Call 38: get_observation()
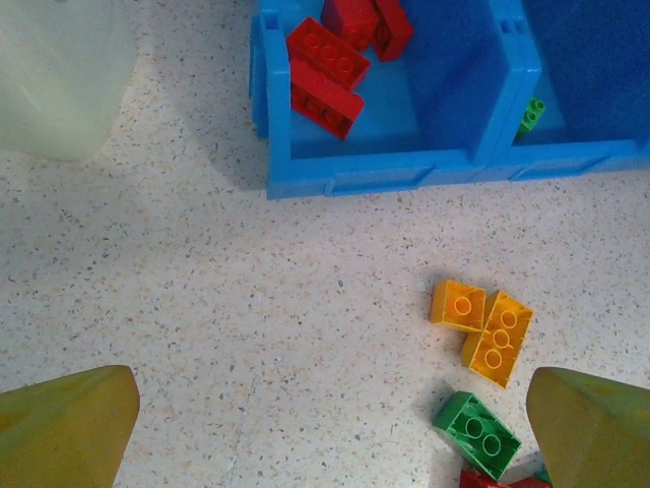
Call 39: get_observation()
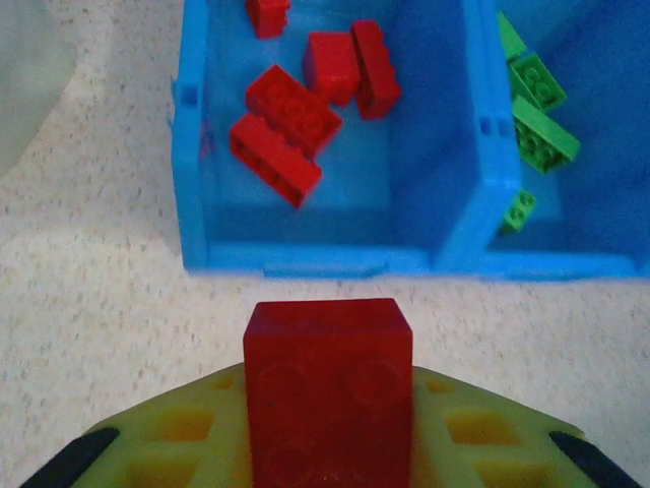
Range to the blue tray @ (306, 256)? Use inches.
~8.6 inches
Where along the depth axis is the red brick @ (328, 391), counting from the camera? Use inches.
~2.7 inches
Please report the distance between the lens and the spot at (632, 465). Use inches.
~11.6 inches
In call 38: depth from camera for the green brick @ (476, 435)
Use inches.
~10.2 inches
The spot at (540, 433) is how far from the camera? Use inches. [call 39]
~2.4 inches
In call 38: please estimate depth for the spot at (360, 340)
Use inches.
~11.1 inches
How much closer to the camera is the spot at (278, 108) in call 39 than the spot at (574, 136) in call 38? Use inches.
3.7 inches
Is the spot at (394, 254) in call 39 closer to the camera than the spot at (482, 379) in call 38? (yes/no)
yes
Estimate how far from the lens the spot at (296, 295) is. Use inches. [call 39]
~10.6 inches
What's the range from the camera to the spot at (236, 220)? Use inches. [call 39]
~10.6 inches
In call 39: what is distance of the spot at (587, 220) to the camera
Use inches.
~11.9 inches
